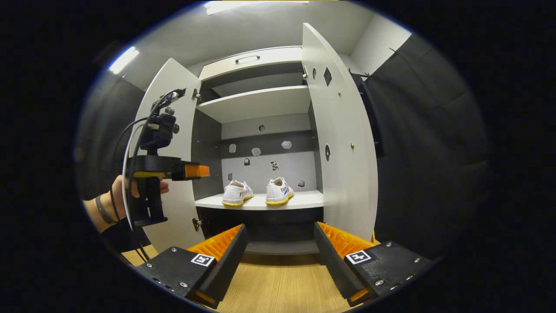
Which one is closer up, the point at (271, 191) or the point at (334, 109)?
Options: the point at (271, 191) | the point at (334, 109)
-> the point at (334, 109)
Which one is closer up, the point at (305, 228) or the point at (366, 154)?
Options: the point at (305, 228) | the point at (366, 154)
-> the point at (366, 154)
Which one is closer up, the point at (277, 138) or the point at (176, 216)?
Options: the point at (176, 216) | the point at (277, 138)
-> the point at (176, 216)
The point at (208, 109): more than 0.3 metres from the lens or not?
Options: No | Yes
-> Yes
how far is it the point at (176, 216) to the point at (277, 138)
Options: 0.60 metres | 1.17 metres | 0.16 metres | 0.30 metres
-> 0.60 metres
Determine the distance from the point at (208, 109) to the point at (305, 228).
Options: 0.73 metres | 1.49 metres
-> 0.73 metres
